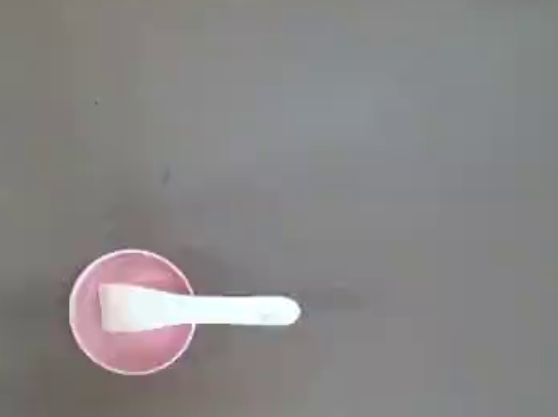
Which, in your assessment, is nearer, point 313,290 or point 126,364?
point 126,364

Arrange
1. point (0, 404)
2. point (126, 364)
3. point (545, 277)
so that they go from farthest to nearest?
point (545, 277)
point (0, 404)
point (126, 364)

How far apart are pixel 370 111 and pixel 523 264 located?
0.220 m

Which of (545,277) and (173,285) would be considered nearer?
(173,285)

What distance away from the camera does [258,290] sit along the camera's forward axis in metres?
0.635

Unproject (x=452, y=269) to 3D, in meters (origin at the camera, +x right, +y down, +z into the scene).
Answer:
(0.174, 0.063, 0.652)

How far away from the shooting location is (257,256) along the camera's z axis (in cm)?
63.3

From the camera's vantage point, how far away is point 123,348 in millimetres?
593

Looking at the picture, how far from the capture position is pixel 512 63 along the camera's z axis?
0.648 metres

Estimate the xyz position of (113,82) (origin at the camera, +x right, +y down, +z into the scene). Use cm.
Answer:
(-16.3, -12.4, 61.4)

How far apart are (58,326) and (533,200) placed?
0.496 metres

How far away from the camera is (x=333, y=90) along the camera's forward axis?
63.4cm

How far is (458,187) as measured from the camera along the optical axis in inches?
25.53

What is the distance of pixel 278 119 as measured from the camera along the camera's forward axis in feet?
2.067

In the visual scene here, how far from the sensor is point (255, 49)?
625 mm

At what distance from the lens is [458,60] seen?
2.109 ft

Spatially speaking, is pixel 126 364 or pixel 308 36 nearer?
pixel 126 364

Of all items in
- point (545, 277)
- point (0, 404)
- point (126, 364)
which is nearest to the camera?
point (126, 364)

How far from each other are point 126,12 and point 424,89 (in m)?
0.300

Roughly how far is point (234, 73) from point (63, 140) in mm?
182

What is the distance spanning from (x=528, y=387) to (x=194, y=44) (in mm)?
488

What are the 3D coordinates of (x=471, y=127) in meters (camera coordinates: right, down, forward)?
(0.187, -0.078, 0.647)

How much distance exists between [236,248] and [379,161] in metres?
0.166
